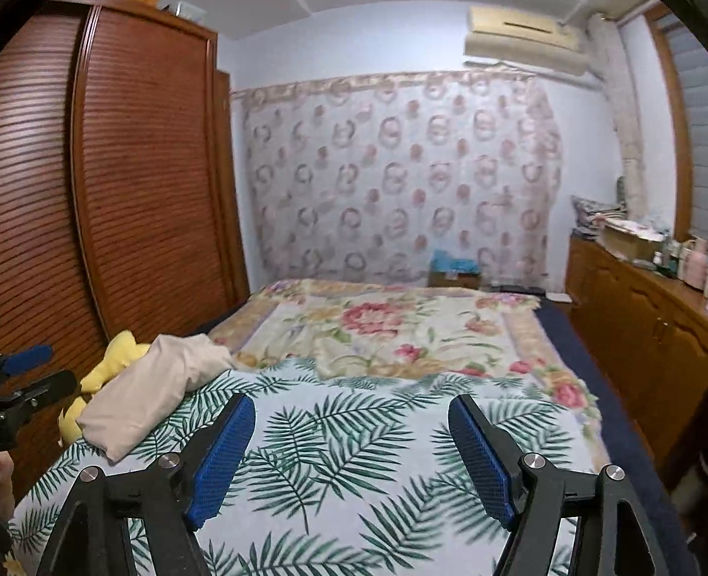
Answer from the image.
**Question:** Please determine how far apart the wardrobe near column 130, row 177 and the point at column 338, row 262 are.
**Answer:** 1.563 meters

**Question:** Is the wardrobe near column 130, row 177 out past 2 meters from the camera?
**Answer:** no

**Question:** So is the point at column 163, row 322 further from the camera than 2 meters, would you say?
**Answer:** no

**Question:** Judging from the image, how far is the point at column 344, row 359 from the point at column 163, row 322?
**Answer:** I get 0.642 meters.

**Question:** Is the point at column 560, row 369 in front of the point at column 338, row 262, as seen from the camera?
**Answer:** yes

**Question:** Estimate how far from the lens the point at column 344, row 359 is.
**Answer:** It's about 0.939 meters away.

